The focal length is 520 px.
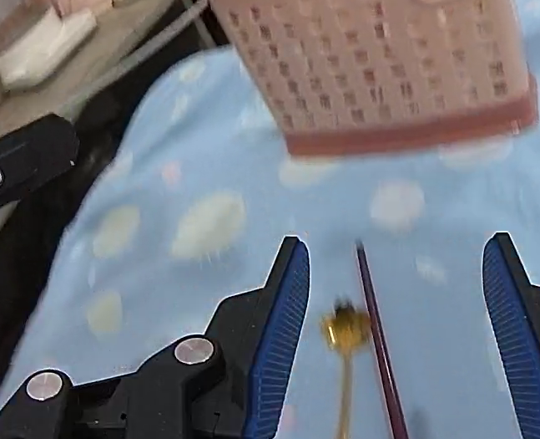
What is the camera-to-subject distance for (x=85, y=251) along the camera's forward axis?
0.438 metres

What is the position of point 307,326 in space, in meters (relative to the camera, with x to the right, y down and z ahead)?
(0.019, 0.060, 0.286)

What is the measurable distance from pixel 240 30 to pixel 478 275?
0.679 feet

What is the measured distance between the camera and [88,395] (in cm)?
8.4

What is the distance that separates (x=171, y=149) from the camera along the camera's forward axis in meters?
0.465

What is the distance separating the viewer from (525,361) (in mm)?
81

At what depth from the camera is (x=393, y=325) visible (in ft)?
0.855

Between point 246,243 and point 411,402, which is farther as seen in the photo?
point 246,243

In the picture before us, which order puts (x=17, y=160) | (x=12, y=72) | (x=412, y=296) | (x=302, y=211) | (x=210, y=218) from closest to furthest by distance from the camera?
(x=17, y=160) → (x=412, y=296) → (x=302, y=211) → (x=210, y=218) → (x=12, y=72)

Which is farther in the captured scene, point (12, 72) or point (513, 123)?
point (12, 72)

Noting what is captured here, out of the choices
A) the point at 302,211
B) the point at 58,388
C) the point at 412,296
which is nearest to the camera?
the point at 58,388

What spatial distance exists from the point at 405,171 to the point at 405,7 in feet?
0.353

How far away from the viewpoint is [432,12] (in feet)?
0.829

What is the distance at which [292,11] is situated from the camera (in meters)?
0.285

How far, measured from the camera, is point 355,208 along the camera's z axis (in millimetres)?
323

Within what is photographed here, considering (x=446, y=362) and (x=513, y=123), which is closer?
(x=446, y=362)

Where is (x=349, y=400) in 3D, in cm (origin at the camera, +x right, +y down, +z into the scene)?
(3.5, 9.1, 24.7)

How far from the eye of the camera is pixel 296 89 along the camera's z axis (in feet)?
1.111

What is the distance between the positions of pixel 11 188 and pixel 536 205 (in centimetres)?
24.7

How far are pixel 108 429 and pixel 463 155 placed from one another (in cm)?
28.2

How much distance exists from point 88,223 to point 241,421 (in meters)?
0.419

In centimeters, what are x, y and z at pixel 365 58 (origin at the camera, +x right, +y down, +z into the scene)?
(5.6, -9.6, 29.5)

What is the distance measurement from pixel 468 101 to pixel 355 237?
4.27 inches
